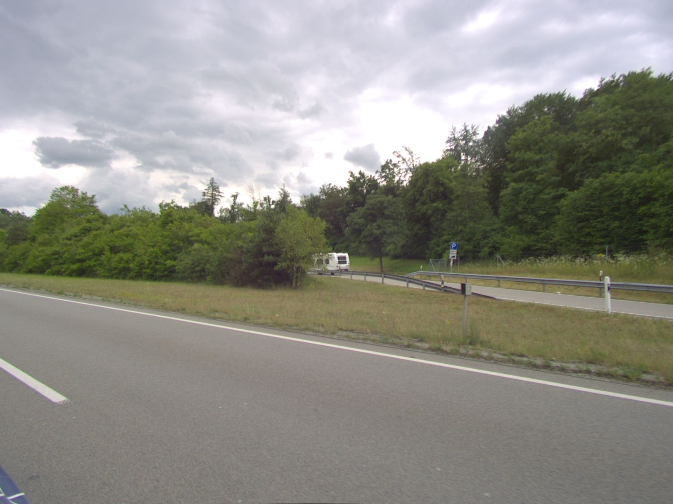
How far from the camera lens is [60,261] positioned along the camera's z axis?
4383 cm

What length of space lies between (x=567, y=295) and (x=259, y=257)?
1734cm

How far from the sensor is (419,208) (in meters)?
56.1

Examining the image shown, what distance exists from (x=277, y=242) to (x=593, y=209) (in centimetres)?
2753

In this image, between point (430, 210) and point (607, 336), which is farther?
point (430, 210)

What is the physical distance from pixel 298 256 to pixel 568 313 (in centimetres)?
1417

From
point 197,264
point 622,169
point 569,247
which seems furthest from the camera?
point 622,169

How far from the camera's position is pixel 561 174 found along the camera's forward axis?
48.3m

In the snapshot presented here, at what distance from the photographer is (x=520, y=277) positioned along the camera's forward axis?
3207 cm

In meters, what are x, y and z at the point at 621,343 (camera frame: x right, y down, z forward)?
(5.24, 1.64, 8.03)

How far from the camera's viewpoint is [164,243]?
33323 millimetres

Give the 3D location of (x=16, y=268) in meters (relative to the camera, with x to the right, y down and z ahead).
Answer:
(-44.66, 2.25, 56.28)

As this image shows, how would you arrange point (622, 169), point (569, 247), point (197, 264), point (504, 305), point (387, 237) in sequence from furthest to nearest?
1. point (387, 237)
2. point (622, 169)
3. point (569, 247)
4. point (197, 264)
5. point (504, 305)

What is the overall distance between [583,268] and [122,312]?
2813 centimetres

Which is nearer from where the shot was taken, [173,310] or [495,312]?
[173,310]

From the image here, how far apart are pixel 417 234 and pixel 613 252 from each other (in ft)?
87.1

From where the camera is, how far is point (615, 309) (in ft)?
46.4

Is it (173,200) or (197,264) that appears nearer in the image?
(197,264)

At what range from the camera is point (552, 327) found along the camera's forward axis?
34.9 ft

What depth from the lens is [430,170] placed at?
5578 centimetres

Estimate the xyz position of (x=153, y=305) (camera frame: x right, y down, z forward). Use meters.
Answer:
(-5.67, 1.62, 12.72)

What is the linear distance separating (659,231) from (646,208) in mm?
1932

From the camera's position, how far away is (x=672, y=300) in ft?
59.3
